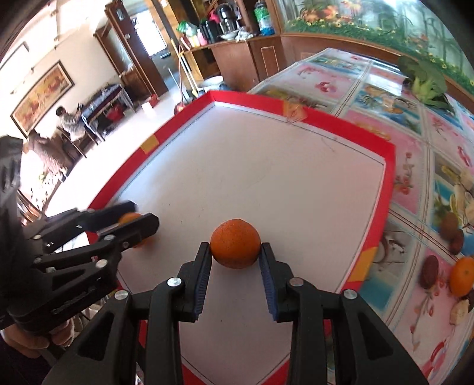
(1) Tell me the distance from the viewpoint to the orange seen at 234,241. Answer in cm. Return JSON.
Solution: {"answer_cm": 10.5}
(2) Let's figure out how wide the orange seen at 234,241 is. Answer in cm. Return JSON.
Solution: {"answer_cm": 3.1}
